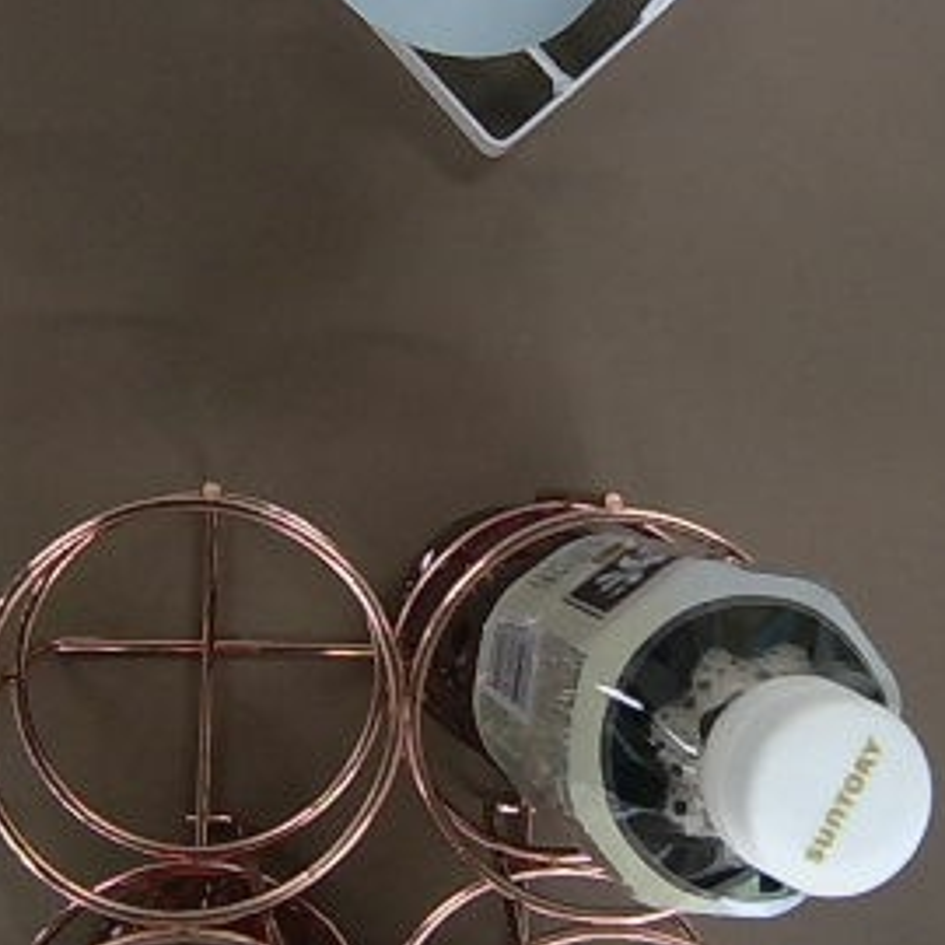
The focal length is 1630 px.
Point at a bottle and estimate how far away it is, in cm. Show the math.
Location: (694, 705)
Opposite edges: (634, 890), (735, 566)
Size in pixels = sqrt((735 - 634)**2 + (890 - 566)**2) = 339 px
Real size ~ 5.9 cm
Depth = focal length * real size / size in pixels = 1630 * 5.9 / 339 = 28.4 cm
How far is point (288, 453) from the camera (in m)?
0.443
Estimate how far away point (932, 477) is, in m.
0.464
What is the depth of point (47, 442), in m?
0.435
